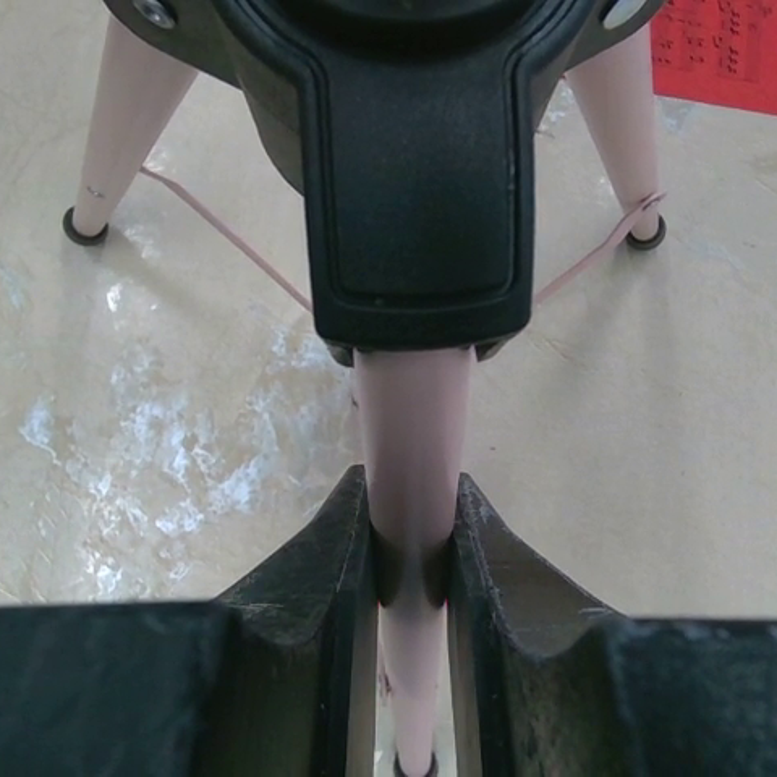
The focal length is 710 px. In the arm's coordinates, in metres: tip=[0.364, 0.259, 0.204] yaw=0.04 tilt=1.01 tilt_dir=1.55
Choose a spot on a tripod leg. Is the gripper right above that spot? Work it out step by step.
Tripod leg: at (413, 384)
Where the gripper would land: (378, 530)
Gap right in the picture ≈ -0.004 m
Gap up in the picture ≈ 0.016 m
Picture right, in the arm's axes = (cos(yaw), sin(yaw)) = (cos(0.04), sin(0.04)) = (0.999, 0.040)
Picture up, in the arm's axes = (-sin(yaw), cos(yaw)) = (-0.040, 0.999)
Move = gap right × picture right + gap up × picture up = -0.004 × (0.999, 0.040) + 0.016 × (-0.040, 0.999) = (-0.005, 0.016) m
Goal = tip + move = (0.364, 0.259) + (-0.005, 0.016) = (0.359, 0.275) m
Distance to move = √((-0.005)² + 0.016²) = 0.017 m
Lined up (within 0.02 m)? 0.017 < 0.02, so yes
